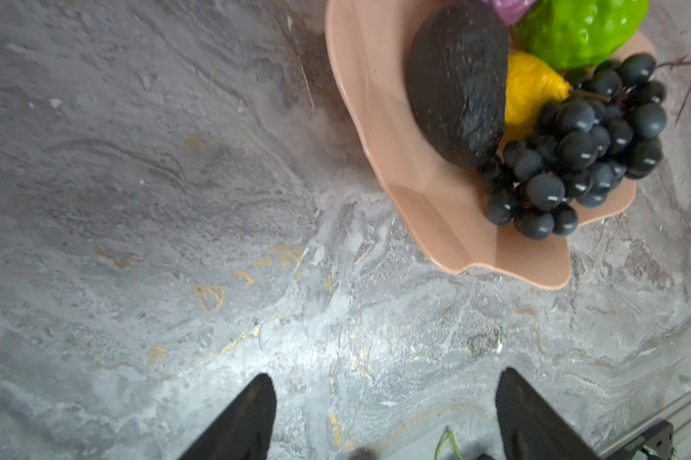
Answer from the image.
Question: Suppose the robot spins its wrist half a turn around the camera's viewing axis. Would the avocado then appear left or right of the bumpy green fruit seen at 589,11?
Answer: Right

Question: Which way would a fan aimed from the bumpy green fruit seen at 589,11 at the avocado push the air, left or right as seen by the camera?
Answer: Left

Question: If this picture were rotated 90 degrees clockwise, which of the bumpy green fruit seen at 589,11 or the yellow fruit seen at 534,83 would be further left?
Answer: The yellow fruit

